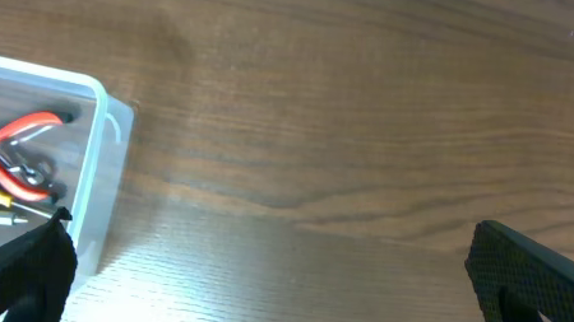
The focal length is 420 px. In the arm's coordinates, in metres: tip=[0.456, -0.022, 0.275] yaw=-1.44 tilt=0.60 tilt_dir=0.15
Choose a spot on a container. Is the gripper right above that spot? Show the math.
Container: at (4, 88)
Where the gripper would land: (273, 195)
Offset right in the image ≈ -0.259 m
Offset up in the image ≈ 0.099 m
Image right, in the arm's axes = (cos(yaw), sin(yaw)) = (cos(-1.44), sin(-1.44)) = (0.130, -0.991)
Image up, in the arm's axes = (-sin(yaw), cos(yaw)) = (0.991, 0.130)
Move = offset right * image right + offset up * image up = -0.259 * (0.130, -0.991) + 0.099 * (0.991, 0.130) = (0.064, 0.270) m
Goal = tip + move = (0.456, -0.022) + (0.064, 0.270) = (0.520, 0.248) m
Length of the move = sqrt(0.064^2 + 0.270^2) = 0.277 m
Lined up (within 0.02 m)? 0.277 >= 0.02, so no
